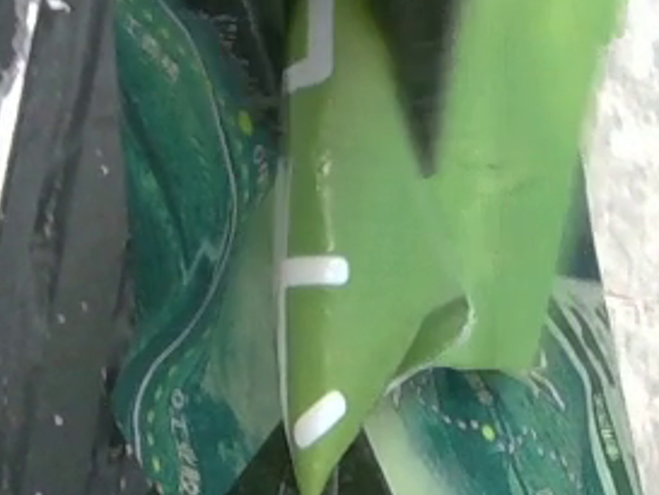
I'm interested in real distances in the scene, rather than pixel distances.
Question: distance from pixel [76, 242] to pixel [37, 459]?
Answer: Roughly 6.9 centimeters in a straight line.

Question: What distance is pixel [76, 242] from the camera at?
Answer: It's about 30.3 centimeters away.

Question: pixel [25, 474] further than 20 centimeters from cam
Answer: yes

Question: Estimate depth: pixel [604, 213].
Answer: About 31.3 centimeters from the camera.

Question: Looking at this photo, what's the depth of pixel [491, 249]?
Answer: Roughly 14.7 centimeters.

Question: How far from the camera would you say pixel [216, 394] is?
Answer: Around 17.0 centimeters.

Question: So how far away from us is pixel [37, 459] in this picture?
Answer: 28.6 centimeters.

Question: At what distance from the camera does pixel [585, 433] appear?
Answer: That's 19.6 centimeters.

